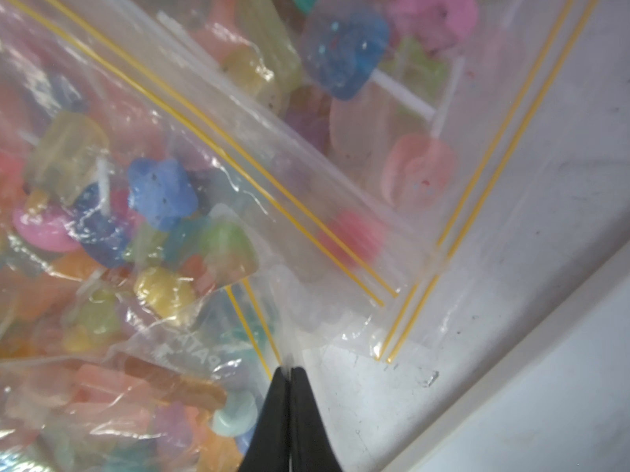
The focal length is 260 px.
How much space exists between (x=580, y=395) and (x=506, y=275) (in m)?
0.066

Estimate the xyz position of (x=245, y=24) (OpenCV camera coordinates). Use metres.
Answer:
(-0.018, -0.052, 0.067)

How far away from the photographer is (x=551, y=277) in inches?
4.23

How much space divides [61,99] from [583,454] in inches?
9.65

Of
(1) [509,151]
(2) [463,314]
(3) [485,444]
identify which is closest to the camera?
(1) [509,151]

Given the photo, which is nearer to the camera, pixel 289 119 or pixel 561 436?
pixel 289 119

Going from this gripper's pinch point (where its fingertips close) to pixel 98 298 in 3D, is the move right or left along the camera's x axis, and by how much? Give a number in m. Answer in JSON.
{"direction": "left", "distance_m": 0.065}

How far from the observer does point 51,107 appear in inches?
2.67

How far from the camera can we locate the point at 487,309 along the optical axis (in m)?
0.113

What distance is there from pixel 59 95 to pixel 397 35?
0.300 ft

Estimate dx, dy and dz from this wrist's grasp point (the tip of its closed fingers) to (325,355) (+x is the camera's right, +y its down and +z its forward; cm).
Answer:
(1.2, 0.1, 2.5)

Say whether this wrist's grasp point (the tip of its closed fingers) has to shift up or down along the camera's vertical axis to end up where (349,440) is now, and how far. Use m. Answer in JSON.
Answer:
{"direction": "down", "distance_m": 0.050}

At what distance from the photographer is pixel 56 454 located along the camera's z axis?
3.55 inches

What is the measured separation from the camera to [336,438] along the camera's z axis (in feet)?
0.456

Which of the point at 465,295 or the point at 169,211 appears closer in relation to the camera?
the point at 169,211

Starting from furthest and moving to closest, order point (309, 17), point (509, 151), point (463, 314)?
point (463, 314) > point (509, 151) > point (309, 17)

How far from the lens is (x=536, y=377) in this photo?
0.395ft

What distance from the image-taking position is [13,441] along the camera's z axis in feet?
0.275

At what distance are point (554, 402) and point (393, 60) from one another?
0.149 metres

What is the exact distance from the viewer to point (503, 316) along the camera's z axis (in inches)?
4.47

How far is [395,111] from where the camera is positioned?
76 mm

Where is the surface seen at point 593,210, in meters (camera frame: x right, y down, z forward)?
(0.095, -0.008, 0.099)

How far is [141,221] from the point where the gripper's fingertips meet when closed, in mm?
73

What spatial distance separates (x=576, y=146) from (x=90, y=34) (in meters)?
0.144

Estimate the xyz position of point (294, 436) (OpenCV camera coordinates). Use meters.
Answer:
(-0.005, 0.046, 0.066)

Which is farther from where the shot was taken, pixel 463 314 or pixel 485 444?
pixel 485 444

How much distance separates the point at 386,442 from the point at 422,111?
0.146 metres
